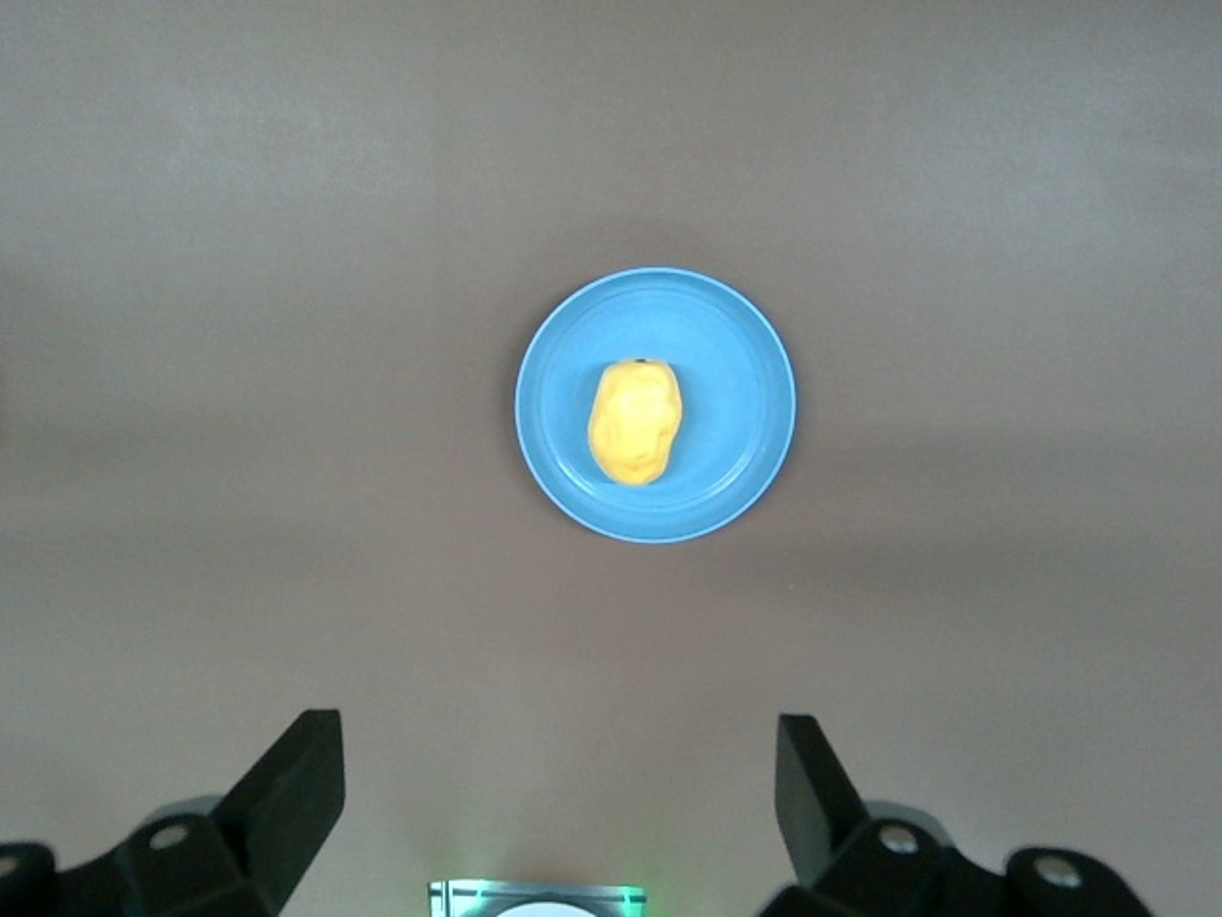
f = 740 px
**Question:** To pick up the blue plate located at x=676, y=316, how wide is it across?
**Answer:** 0.199 m

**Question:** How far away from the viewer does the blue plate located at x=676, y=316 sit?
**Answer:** 0.526 m

